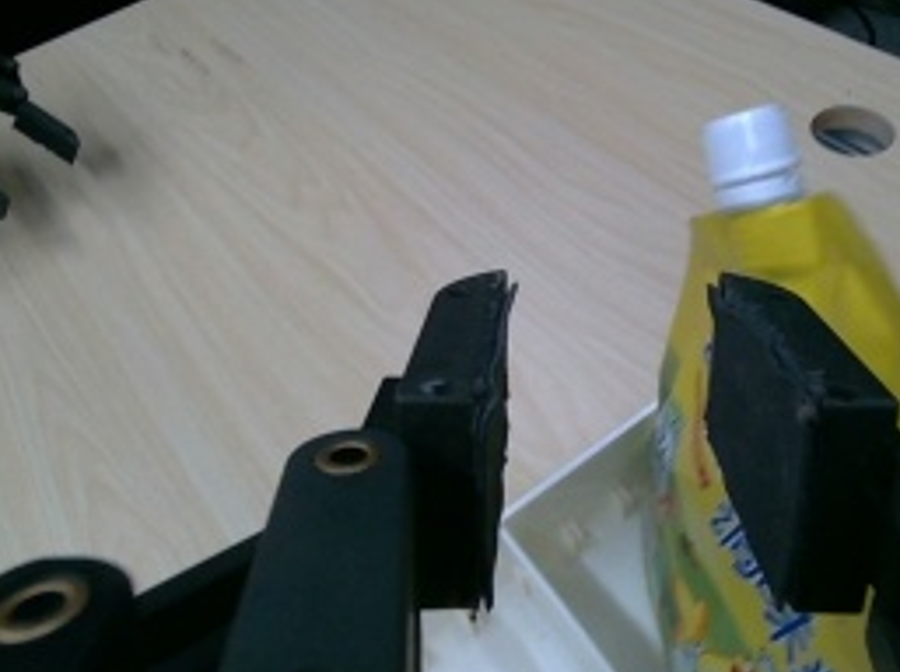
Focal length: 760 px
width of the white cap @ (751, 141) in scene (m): 0.02
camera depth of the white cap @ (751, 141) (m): 0.17
